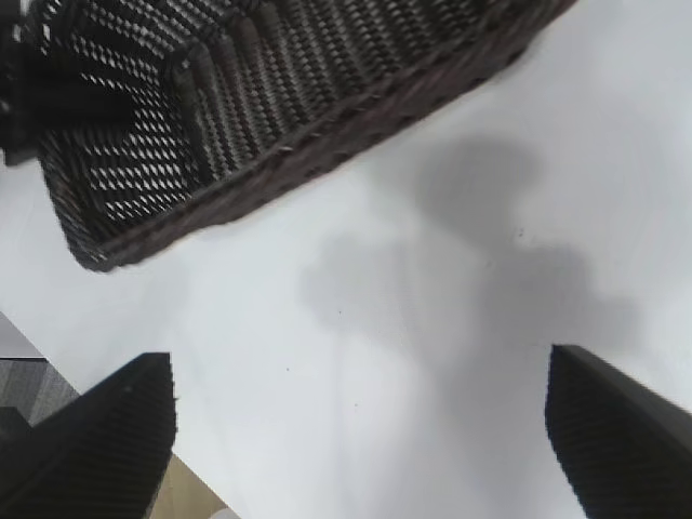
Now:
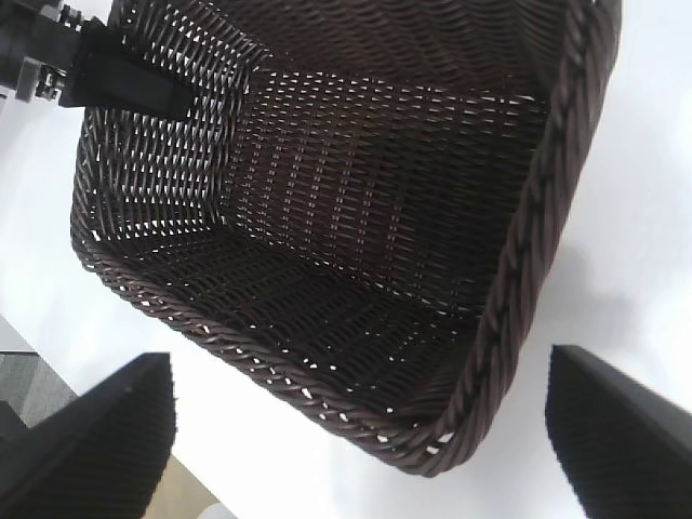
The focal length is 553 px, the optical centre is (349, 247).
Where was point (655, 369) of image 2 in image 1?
[661, 370]
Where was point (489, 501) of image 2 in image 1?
[496, 502]
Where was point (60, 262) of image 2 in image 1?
[68, 268]
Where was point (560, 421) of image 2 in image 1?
on the gripper
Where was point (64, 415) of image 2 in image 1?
on the gripper
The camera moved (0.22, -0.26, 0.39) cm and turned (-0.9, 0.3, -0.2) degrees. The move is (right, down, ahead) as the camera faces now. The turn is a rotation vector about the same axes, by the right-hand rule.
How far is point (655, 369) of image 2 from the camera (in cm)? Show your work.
Same point in image 1: (661, 370)
Lens distortion: small
Without the rotation = (661, 370) rotated by (0.9, -0.3, 0.2) degrees = (656, 362)
Disparity in y = 362 − 369 = -7 px, too small to triangulate
Depth ≈ 24.8 cm
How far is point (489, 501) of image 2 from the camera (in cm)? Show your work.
Same point in image 1: (496, 502)
Lens distortion: small
Without the rotation = (496, 502) rotated by (0.9, -0.3, 0.2) degrees = (491, 492)
Disparity in y = 492 − 501 = -9 px, too small to triangulate
Depth ≈ 27.1 cm
